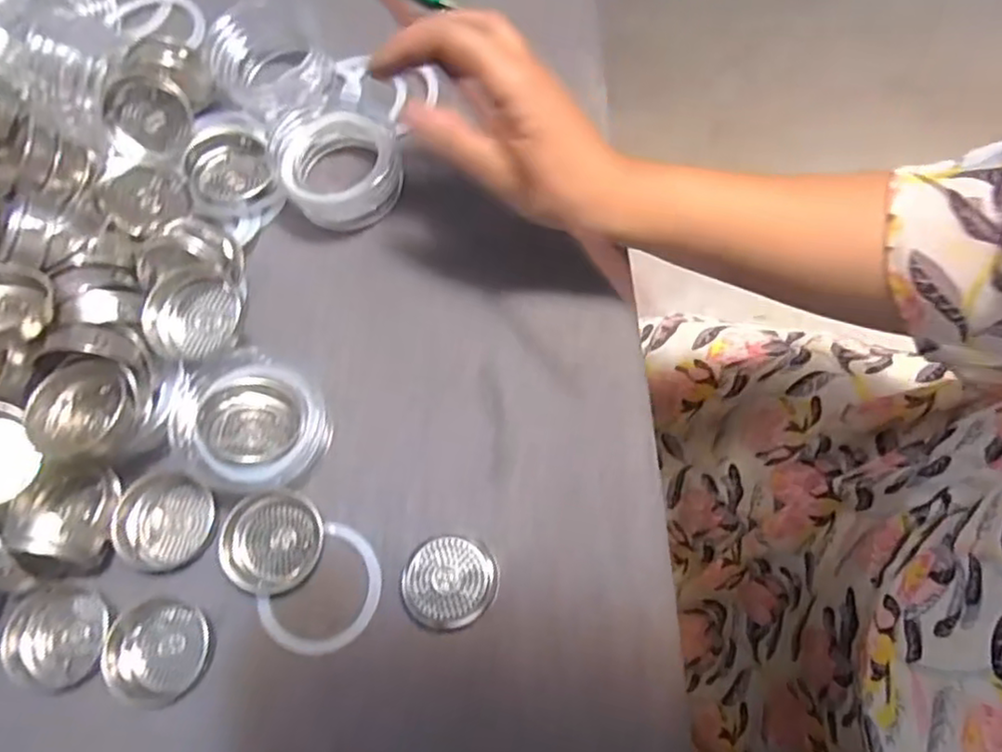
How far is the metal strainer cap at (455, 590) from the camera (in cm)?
31.2
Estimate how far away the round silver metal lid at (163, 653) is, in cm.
30.2
